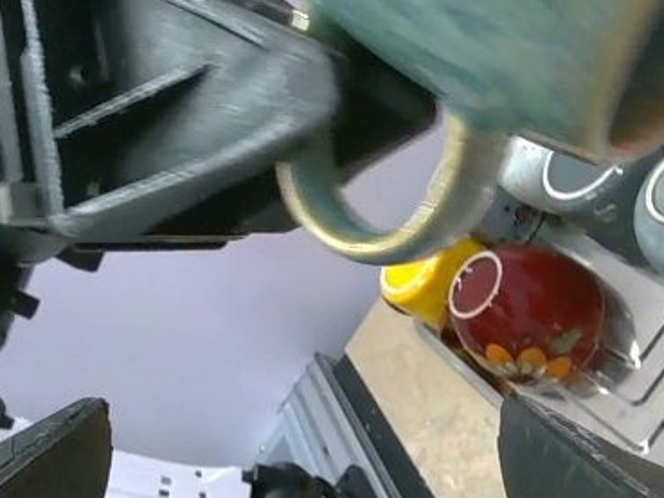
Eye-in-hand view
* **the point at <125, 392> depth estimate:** 0.810 metres
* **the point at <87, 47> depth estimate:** 0.181 metres
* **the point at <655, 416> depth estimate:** 0.460 metres
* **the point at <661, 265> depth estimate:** 0.427 metres
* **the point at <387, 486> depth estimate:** 0.646 metres
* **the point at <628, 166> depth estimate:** 0.466 metres
